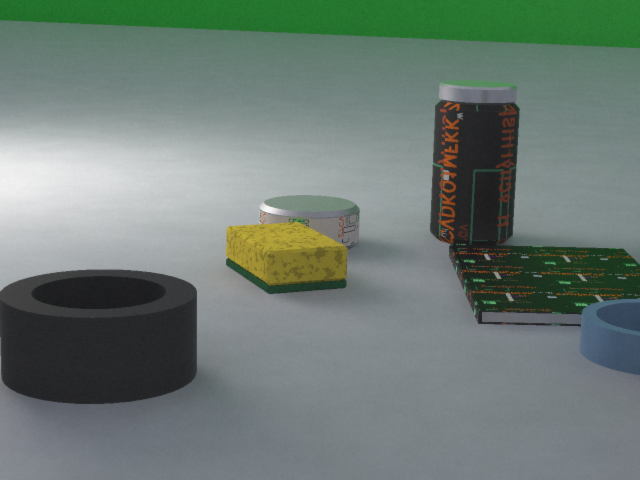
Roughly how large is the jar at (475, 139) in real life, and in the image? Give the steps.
Physical size ≈ 13.8 cm
Edge pixels: (470, 244), (479, 81)
Size in pixels = √((479 − 470)² + (244 − 81)²) = 163 px
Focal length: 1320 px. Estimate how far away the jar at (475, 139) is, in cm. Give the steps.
Depth = focal length × physical size ÷ size in pixels = 1320 × 13.8 ÷ 163 = 111.8 cm
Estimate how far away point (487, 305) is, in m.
0.898
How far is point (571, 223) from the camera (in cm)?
123.9
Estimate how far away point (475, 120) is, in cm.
110.1
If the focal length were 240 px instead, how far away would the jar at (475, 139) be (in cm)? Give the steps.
Depth = focal length × physical size ÷ size in pixels = 240 × 13.8 ÷ 163 = 20.3 cm
